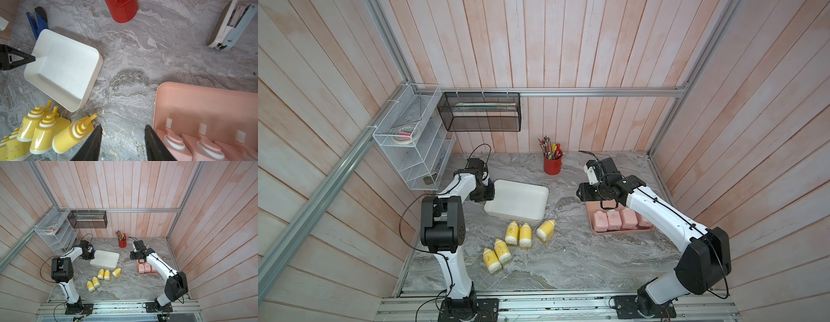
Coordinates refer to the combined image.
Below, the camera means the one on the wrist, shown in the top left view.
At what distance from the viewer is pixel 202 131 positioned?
0.639ft

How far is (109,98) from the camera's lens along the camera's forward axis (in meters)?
0.280

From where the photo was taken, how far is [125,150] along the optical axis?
25.2 centimetres

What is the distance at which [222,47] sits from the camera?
21.2cm

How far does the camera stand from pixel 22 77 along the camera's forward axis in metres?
0.397

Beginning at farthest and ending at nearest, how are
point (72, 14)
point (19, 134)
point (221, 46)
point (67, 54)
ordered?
point (72, 14) → point (67, 54) → point (19, 134) → point (221, 46)

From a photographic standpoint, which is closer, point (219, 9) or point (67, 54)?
point (219, 9)

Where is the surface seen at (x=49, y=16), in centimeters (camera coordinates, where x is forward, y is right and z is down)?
(39.2, -32.6, -25.6)

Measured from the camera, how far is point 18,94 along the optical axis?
1.284 ft

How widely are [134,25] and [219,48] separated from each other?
0.749ft

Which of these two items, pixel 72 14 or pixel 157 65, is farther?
pixel 72 14

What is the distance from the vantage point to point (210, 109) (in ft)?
0.695

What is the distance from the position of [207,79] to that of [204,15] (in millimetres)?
159

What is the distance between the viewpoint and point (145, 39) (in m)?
0.272

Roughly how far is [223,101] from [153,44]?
0.210 meters

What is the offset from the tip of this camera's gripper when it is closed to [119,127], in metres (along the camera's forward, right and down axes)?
(0.168, -0.014, 0.080)

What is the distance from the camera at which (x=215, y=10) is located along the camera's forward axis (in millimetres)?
234

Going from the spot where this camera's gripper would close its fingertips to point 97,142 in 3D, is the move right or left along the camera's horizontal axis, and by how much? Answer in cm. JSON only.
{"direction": "left", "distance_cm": 2.4}

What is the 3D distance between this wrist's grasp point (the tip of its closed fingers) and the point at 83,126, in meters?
0.167

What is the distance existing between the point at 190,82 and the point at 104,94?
241 millimetres

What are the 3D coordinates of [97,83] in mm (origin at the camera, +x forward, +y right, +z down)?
(296, -88, 12)

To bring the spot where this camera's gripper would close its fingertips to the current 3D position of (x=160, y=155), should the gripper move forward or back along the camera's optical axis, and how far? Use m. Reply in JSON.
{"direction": "back", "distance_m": 0.036}

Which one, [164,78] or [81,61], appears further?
[81,61]

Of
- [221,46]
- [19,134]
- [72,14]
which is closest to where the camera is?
[221,46]

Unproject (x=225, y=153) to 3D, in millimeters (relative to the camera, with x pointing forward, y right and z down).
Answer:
(167, 190, 127)

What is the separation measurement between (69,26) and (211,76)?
0.486m

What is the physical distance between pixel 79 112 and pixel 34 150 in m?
0.125
